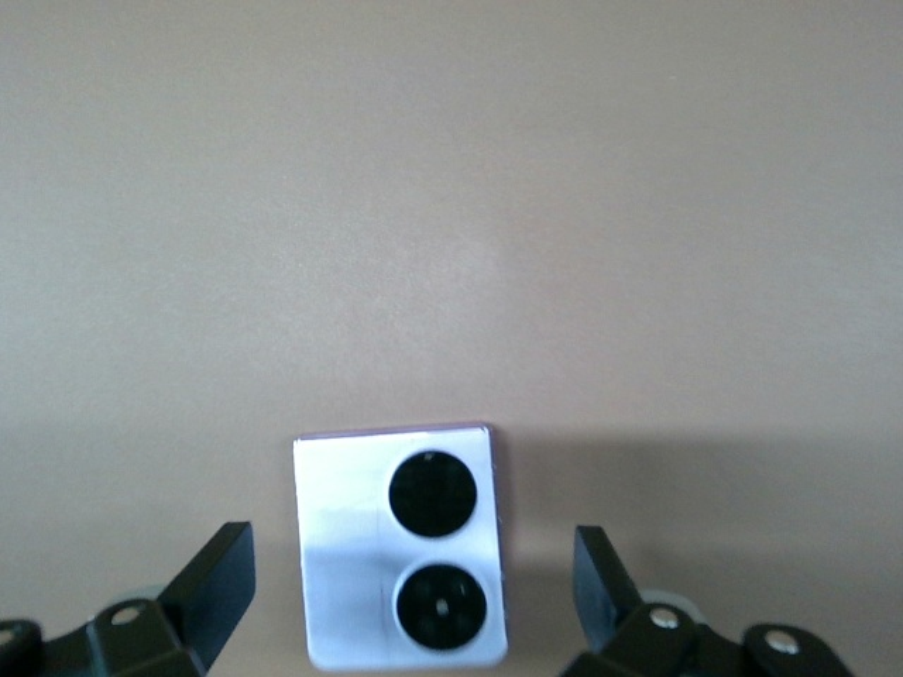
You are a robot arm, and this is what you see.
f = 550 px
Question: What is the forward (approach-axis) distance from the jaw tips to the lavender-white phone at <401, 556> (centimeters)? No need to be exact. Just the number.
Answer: 3

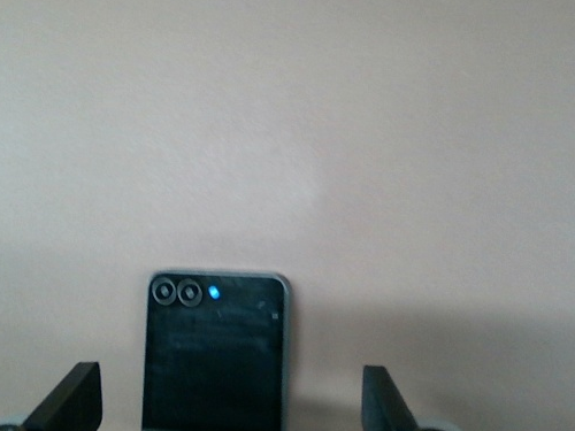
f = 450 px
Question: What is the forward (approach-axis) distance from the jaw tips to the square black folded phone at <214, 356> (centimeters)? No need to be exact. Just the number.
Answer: 5

